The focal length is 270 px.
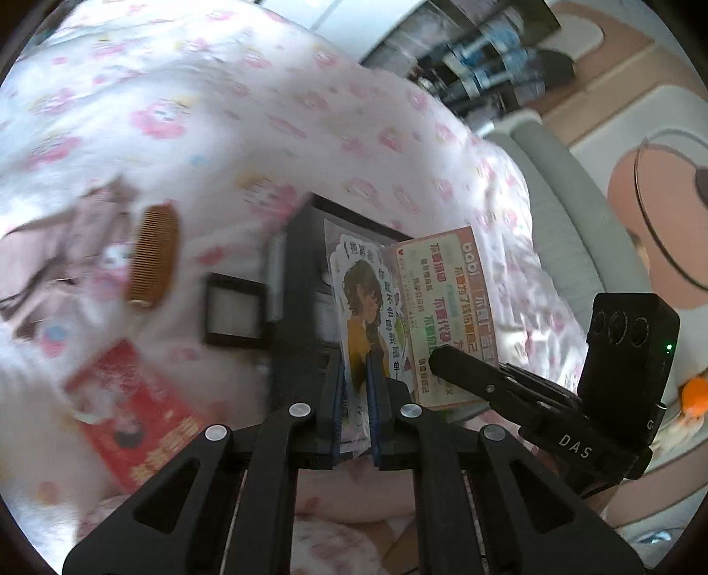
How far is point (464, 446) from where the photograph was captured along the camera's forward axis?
0.06m

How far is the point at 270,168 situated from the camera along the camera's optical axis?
34.8cm

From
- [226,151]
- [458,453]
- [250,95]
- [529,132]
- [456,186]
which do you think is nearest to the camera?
[458,453]

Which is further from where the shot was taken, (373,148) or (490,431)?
(373,148)

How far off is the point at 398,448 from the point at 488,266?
2.286 feet

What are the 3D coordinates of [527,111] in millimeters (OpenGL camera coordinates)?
(941, 953, -999)

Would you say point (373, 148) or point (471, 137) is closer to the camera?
point (373, 148)

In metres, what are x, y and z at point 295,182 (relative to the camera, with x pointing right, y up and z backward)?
(-0.083, 0.155, -0.372)

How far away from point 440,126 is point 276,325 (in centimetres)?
84.0

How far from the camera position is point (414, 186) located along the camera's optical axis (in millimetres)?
662

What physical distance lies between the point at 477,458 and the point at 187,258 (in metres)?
0.29

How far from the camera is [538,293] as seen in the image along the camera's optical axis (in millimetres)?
655

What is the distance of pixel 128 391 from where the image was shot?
6.29 inches

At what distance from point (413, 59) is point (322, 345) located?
1.99 m

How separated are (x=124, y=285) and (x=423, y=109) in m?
0.90

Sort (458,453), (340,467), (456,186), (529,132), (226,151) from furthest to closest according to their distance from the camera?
(529,132) → (456,186) → (226,151) → (340,467) → (458,453)

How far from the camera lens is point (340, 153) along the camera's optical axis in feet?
1.68

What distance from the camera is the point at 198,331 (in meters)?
0.23

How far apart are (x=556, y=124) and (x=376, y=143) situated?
4.212 feet

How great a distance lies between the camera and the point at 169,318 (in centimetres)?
21.2

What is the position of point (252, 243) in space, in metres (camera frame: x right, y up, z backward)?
(-0.117, 0.053, -0.301)

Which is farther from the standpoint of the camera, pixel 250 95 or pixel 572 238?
pixel 572 238

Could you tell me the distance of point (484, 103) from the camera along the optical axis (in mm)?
1577
